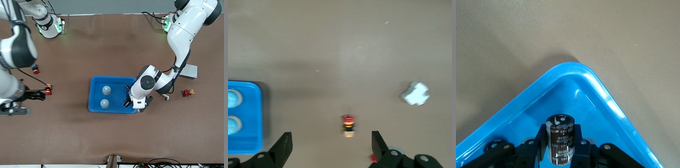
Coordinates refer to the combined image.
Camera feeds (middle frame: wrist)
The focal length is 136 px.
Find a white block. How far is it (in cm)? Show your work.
Location: (415, 93)
Endpoints: (408, 87), (424, 102)
Apparent size = √((424 - 408)² + (102 - 87)²) = 22 px
True size ≈ 7.8 cm
Distance = focal length × true size / apparent size = 136 × 7.8 / 22 = 48.2 cm
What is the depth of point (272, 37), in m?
0.452
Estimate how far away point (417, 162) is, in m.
0.093
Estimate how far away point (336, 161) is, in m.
0.551
